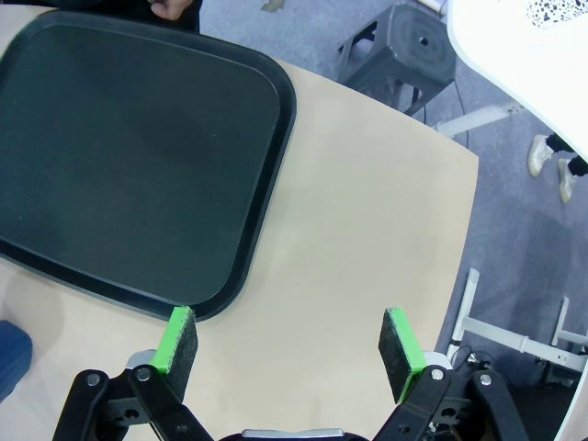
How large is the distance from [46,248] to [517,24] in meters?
0.754

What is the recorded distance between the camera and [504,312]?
145.1 centimetres

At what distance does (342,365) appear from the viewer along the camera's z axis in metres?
0.334

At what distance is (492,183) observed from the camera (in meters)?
1.421

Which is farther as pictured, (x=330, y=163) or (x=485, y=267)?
(x=485, y=267)

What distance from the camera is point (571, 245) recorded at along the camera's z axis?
5.250 ft

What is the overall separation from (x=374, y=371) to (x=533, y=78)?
0.525 m

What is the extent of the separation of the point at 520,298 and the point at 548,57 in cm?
146.1

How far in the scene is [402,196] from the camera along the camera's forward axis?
1.150 ft

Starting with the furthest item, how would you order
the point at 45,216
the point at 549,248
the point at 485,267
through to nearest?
the point at 549,248 > the point at 485,267 > the point at 45,216

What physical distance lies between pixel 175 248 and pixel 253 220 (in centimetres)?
7.7

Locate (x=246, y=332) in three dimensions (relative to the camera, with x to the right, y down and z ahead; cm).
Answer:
(-4.6, 10.2, 31.1)

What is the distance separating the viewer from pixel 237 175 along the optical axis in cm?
30.5

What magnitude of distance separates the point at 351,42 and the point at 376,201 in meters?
1.002

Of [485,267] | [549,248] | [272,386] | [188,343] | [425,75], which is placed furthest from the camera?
[549,248]

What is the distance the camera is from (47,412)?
0.255 metres

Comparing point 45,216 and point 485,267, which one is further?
point 485,267

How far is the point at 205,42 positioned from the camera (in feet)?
0.947

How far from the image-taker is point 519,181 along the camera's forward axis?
4.825ft

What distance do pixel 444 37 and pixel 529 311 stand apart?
4.936 ft

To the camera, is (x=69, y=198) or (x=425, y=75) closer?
(x=69, y=198)

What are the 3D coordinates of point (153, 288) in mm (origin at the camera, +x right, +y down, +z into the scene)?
(-130, 57, 287)

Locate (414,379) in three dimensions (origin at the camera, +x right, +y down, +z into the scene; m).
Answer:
(0.039, 0.049, 0.094)
